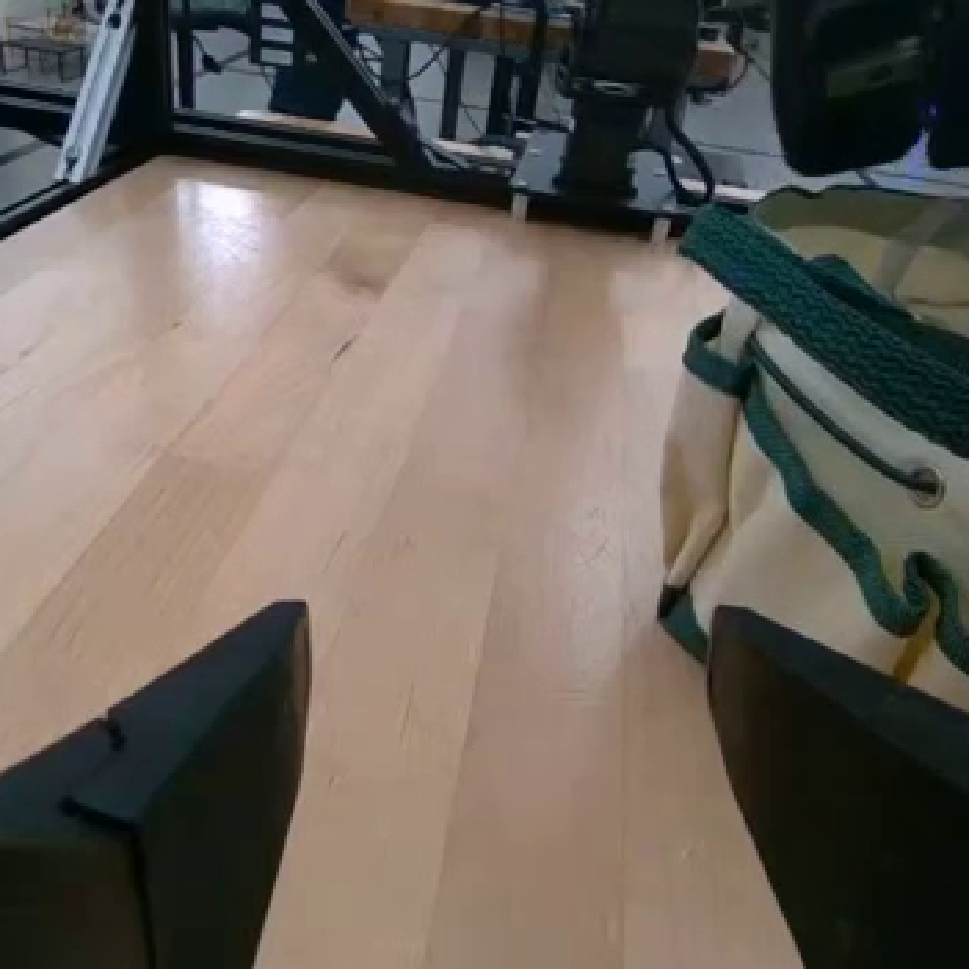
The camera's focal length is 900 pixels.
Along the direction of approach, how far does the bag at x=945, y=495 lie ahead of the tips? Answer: 7.3 cm
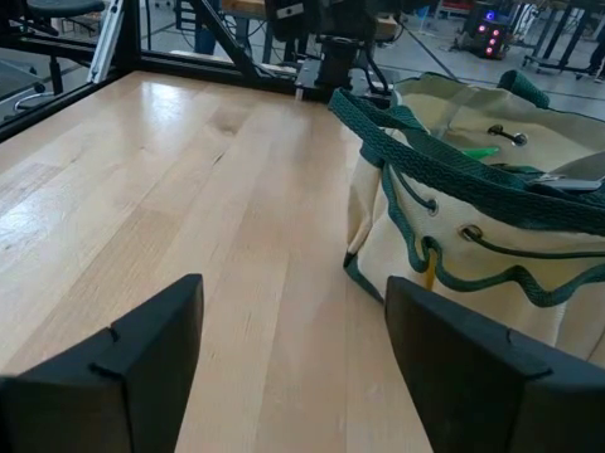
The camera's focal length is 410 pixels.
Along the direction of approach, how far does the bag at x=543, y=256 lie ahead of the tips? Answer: 6.0 cm
